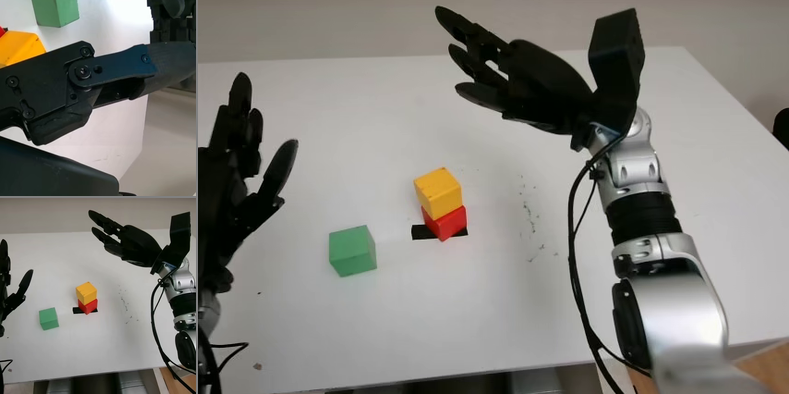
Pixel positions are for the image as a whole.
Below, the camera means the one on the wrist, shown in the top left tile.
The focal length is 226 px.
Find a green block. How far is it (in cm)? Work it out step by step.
Pixel: (55, 5)
Edge pixels: (33, 10), (77, 3)
Size in pixels = √((77 − 33)² + (10 − 3)²) = 45 px
Actual size ≈ 6.6 cm
Distance from the camera = focal length × actual size ÷ size in pixels = 226 × 6.6 ÷ 45 = 33.1 cm
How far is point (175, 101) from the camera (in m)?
1.82
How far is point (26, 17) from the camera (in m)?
0.33
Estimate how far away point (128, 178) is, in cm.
121.9
